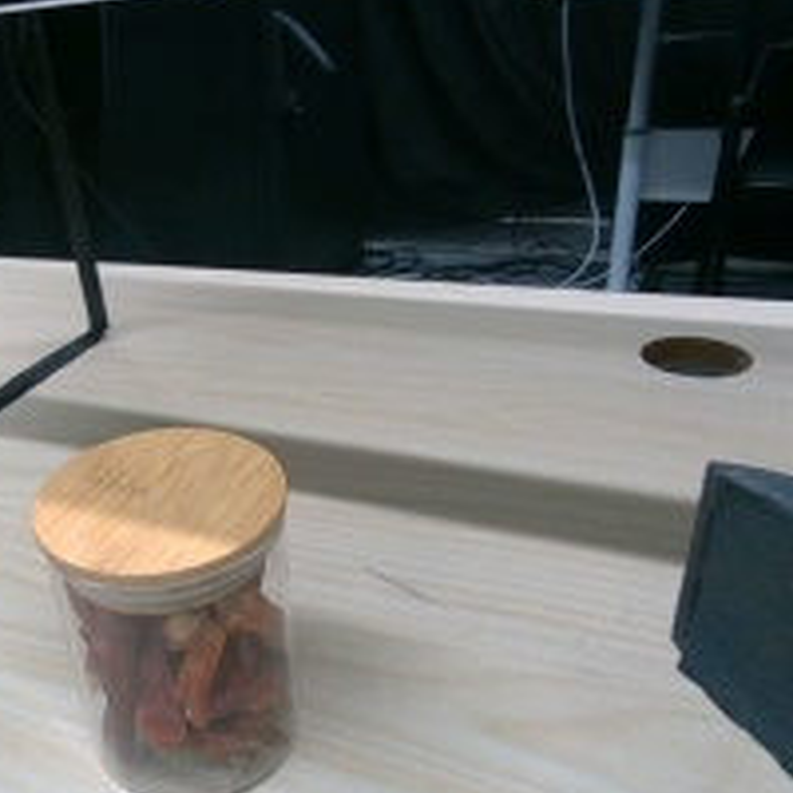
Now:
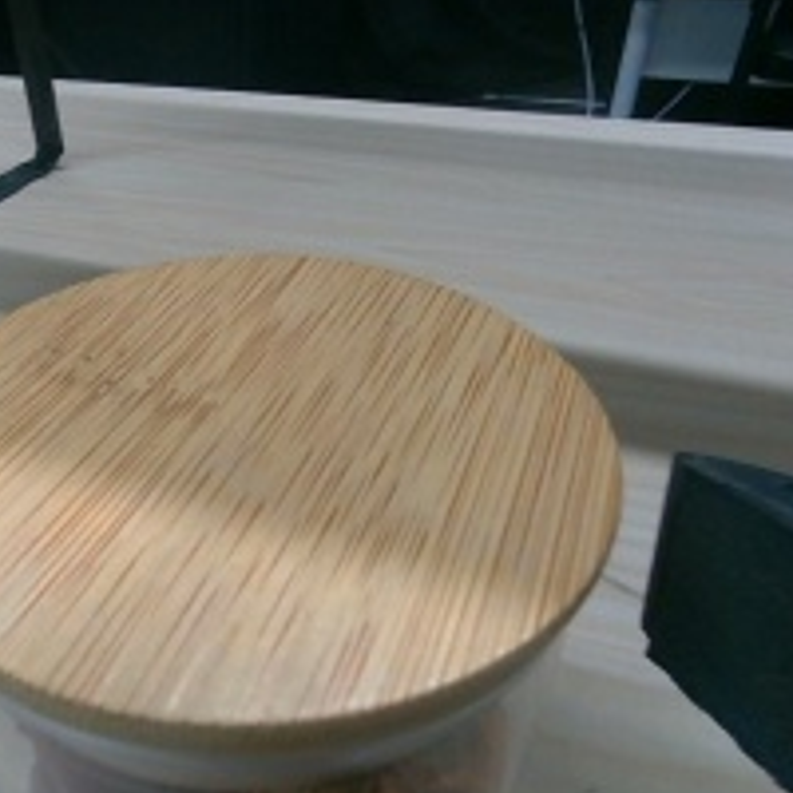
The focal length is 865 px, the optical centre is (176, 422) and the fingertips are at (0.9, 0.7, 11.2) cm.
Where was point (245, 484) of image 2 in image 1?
[156, 514]
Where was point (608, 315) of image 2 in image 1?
[455, 435]
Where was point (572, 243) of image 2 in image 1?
[448, 386]
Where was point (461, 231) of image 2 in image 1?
[376, 379]
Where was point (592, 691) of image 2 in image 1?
[385, 643]
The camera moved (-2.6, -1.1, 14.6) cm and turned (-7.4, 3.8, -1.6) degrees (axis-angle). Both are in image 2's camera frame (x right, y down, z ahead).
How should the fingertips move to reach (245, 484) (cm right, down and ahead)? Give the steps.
Same point in image 1: (156, 514)
Lens distortion: small
With the camera's turn undone = (156, 514) rotated by (7.4, -3.8, 1.6) degrees = (98, 401)
Disparity in x = 98 - 245 = -147 px
Pixels from centre = 98 - 176 = -78 px
Depth = (focal length * move right - pixels from centre * move ahead) / disparity = (865 * (-2.6) - (-78) * 14.6) / (-147) = (-2249 - (-1138.8)) / (-147) = -1110.2 / (-147) = 7.6 cm
Right of the camera = (x - centre x) * depth / focal length = (245 - 176) * 7.6 / 865 = 0.6 cm
Down from the camera = (y - centre y) * depth / focal length = (484 - 422) * 7.6 / 865 = 0.5 cm
From the fingertips = (right, down, depth) - fingertips = (0.6, 0.5, 7.6) - (0.9, 0.7, 11.2) = (-0.3, -0.2, -3.6) cm
Would closing now pinch that exact spot? maybe
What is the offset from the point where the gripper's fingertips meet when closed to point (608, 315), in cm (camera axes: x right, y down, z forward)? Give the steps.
Same point in image 1: (455, 435)
Lens distortion: small
With the camera's turn undone = (455, 435) rotated by (7.4, -3.8, 1.6) degrees = (395, 331)
Disparity in x = 395 - 608 = -213 px
Pixels from centre = 395 - 176 = 219 px
Depth = (focal length * move right - pixels from centre * move ahead) / disparity = (865 * (-2.6) - 219 * 14.6) / (-213) = (-2249 - 3197.4) / (-213) = -5446.4 / (-213) = 25.6 cm
Right of the camera = (x - centre x) * depth / focal length = (608 - 176) * 25.6 / 865 = 12.8 cm
Down from the camera = (y - centre y) * depth / focal length = (315 - 422) * 25.6 / 865 = -3.2 cm
From the fingertips = (right, down, depth) - fingertips = (12.8, -3.2, 25.6) - (0.9, 0.7, 11.2) = (11.9, -3.9, 14.4) cm
Would closing now pinch that exact spot? no
